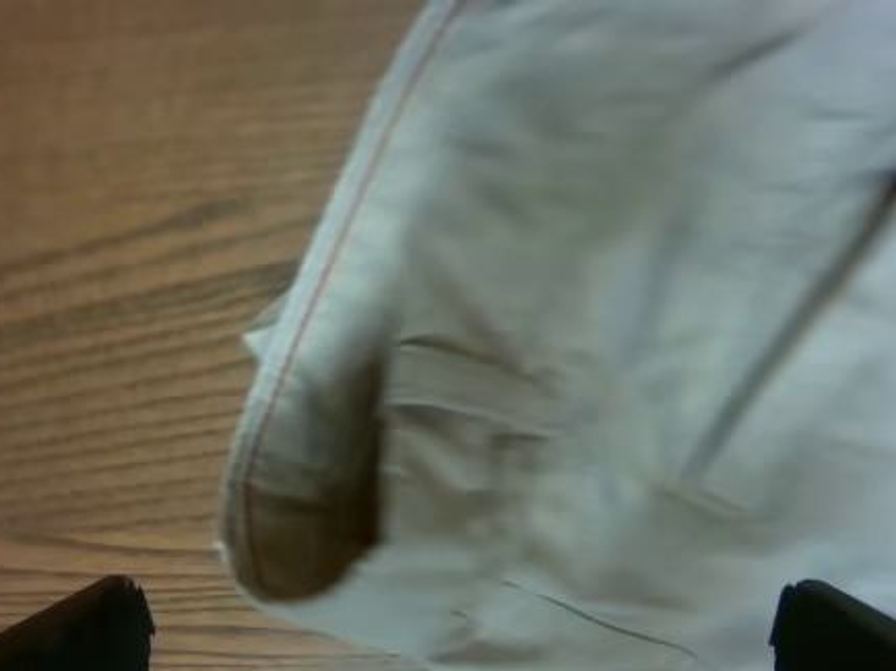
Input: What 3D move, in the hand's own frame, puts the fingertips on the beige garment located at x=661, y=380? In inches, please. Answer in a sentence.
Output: Go 2.7in right, 1.1in down and 5.4in forward.
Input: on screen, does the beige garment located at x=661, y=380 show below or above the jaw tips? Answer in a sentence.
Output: The beige garment located at x=661, y=380 appears above the jaw tips in the image.
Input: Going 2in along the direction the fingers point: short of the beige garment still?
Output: Yep
